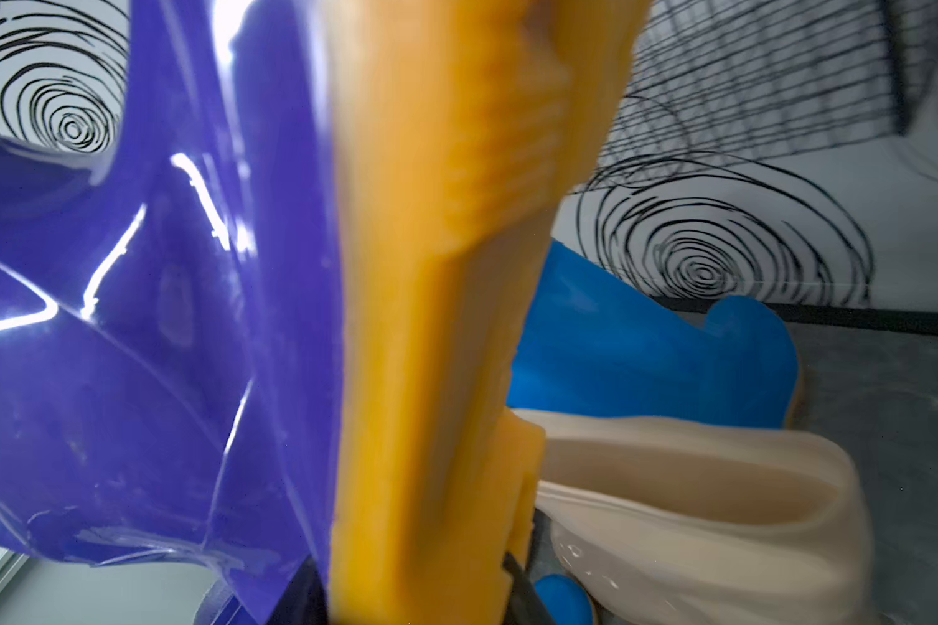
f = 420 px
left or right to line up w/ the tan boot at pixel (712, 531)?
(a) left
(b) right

b

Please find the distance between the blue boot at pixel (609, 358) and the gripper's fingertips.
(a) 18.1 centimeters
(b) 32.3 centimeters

b

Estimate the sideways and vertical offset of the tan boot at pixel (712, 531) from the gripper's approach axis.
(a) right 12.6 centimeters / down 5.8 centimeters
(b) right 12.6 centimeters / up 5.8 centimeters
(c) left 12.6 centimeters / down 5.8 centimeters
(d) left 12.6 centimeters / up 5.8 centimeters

a

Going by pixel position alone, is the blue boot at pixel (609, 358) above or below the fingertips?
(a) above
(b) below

a

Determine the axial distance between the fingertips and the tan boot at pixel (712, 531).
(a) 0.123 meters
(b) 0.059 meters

b

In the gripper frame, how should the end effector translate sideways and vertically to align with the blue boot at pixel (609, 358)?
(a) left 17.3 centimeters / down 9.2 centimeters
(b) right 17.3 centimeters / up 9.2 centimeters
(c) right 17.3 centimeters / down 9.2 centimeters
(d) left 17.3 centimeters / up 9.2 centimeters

c

